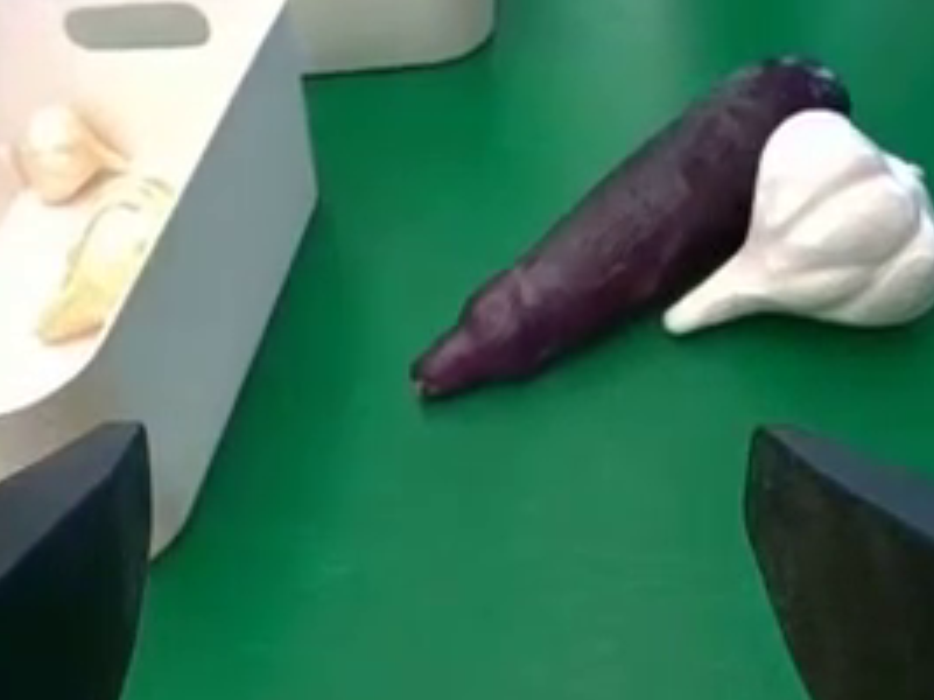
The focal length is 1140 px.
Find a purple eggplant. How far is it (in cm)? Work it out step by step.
Position in the image: (652, 229)
Opposite edges: (449, 394), (833, 80)
Size in pixels = sqrt((833 - 449)^2 + (394 - 80)^2) = 496 px
Real size: about 15.1 cm
Depth = focal length * real size / size in pixels = 1140 * 15.1 / 496 = 34.7 cm
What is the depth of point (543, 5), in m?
0.476
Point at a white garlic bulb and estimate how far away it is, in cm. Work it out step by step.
Position in the image: (848, 260)
Opposite edges: (753, 221), (915, 318)
Size in pixels = sqrt((915 - 753)^2 + (318 - 221)^2) = 189 px
Real size: about 5.1 cm
Depth = focal length * real size / size in pixels = 1140 * 5.1 / 189 = 30.8 cm
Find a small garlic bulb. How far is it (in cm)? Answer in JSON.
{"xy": [61, 155], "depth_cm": 42.2}
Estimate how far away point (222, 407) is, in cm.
33.8
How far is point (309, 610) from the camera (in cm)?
29.9
